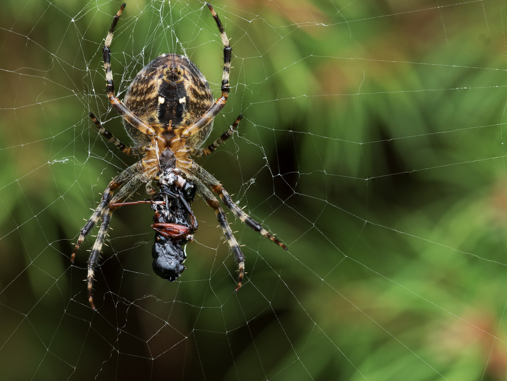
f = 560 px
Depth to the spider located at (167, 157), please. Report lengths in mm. 57
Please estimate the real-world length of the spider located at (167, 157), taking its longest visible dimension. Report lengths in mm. 27
